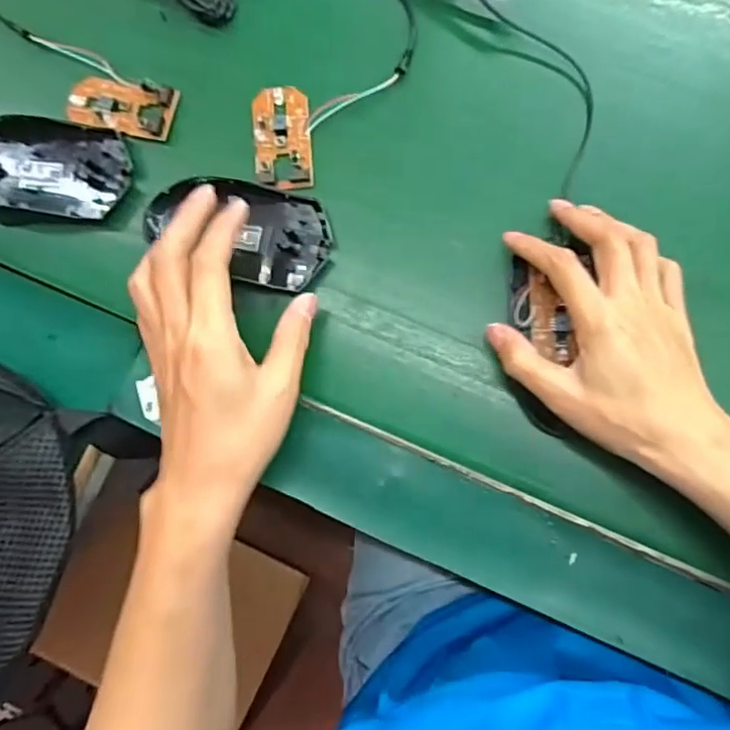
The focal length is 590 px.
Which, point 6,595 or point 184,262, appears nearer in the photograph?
point 184,262

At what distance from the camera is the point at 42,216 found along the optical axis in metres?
0.41

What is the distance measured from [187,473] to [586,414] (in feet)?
0.66

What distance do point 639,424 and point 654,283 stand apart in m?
0.08

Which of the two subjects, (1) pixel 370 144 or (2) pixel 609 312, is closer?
(2) pixel 609 312

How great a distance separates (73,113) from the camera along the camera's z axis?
40.7 centimetres

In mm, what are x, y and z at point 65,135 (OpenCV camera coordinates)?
(-190, -151, 411)

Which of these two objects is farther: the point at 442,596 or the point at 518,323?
the point at 442,596

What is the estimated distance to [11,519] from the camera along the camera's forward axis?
1.173 ft

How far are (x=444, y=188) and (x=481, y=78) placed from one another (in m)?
0.08

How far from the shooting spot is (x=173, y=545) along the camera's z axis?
305 millimetres

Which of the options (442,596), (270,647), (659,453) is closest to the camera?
(659,453)

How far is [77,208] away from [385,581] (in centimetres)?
38.2

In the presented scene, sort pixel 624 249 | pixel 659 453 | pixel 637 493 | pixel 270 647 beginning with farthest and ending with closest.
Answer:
pixel 270 647
pixel 637 493
pixel 624 249
pixel 659 453

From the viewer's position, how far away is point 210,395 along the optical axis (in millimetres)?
302

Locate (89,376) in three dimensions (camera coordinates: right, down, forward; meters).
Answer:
(-0.159, 0.006, 0.377)

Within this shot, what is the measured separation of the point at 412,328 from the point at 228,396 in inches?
4.71

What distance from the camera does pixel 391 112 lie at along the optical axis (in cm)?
39.2

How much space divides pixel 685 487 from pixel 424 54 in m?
0.31

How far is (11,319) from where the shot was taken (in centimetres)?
39.3

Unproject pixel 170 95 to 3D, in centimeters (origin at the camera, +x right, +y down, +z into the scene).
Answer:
(-12.1, -17.6, 39.9)

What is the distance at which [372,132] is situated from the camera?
0.39 m

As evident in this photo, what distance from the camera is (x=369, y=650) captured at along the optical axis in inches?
19.94
